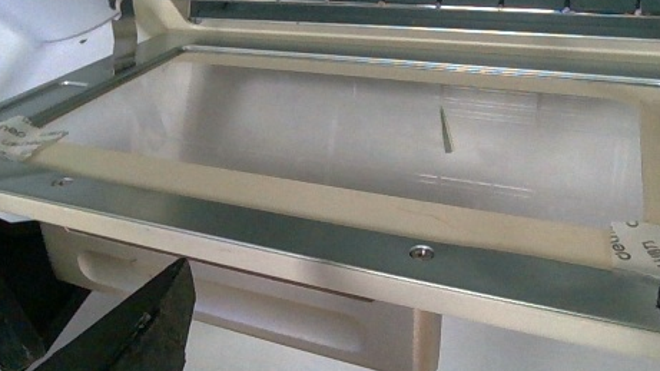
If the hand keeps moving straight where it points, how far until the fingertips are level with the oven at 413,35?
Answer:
Around 6.9 inches.
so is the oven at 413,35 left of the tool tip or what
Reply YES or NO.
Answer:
NO.
